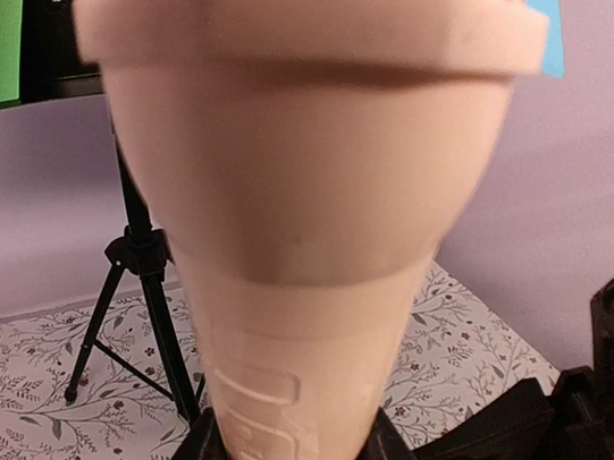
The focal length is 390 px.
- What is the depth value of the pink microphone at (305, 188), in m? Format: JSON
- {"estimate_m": 0.039}
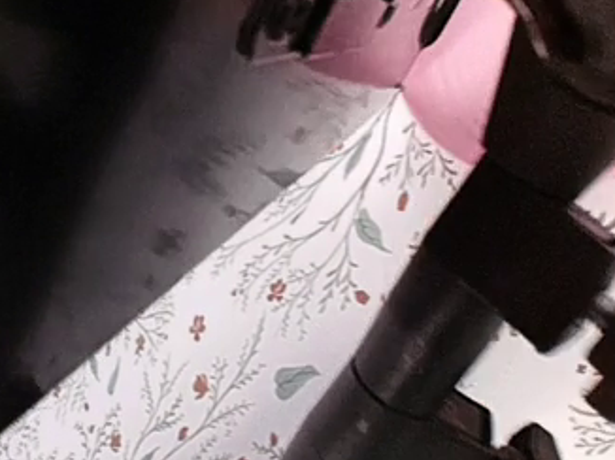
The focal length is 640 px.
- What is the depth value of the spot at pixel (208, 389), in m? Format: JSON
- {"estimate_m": 0.374}
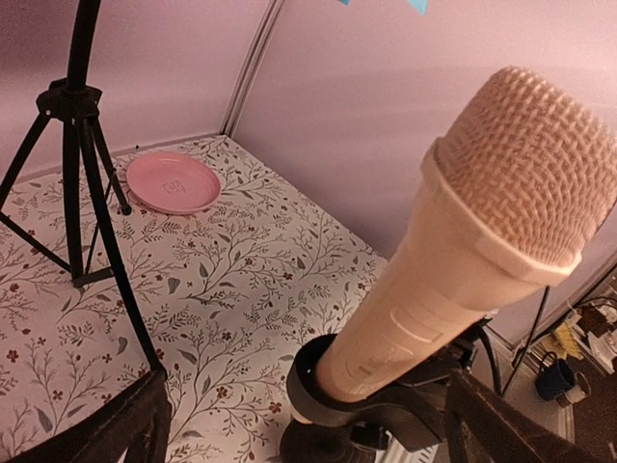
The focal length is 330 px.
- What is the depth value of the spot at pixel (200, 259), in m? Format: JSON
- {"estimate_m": 0.531}
